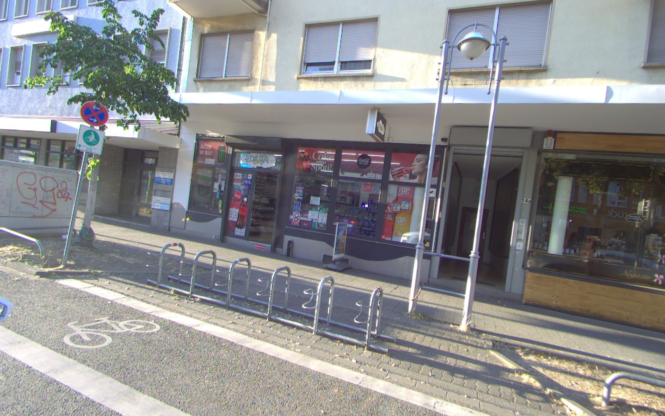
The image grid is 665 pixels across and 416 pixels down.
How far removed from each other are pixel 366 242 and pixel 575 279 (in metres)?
4.55

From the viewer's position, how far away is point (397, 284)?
7840mm

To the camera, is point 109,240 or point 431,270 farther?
point 109,240

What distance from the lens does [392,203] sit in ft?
28.7

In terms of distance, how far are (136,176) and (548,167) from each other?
14943mm

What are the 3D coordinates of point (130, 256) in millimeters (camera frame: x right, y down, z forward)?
(-4406, 806, 7397)

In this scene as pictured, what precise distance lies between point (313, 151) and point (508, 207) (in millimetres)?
6069

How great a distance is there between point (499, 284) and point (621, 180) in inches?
133

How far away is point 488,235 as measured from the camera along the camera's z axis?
1286 cm

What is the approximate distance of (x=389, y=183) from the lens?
869cm

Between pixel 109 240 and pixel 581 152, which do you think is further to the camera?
pixel 109 240

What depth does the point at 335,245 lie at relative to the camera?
847 centimetres

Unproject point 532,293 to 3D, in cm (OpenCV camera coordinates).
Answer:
(427, 156, 734)

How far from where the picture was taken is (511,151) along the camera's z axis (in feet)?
25.1

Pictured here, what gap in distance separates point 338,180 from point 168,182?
244 inches

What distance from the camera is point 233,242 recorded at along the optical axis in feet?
34.6

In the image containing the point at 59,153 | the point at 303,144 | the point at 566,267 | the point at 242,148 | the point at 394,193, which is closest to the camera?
the point at 566,267

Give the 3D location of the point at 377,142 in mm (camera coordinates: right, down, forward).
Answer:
(1046, -1712, 8157)

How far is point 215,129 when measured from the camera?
11019 mm

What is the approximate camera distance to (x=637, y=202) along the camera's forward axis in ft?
47.3

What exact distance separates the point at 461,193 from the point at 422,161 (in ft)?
18.4

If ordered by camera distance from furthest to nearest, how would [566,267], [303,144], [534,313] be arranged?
[303,144]
[566,267]
[534,313]

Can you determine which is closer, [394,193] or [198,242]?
[394,193]
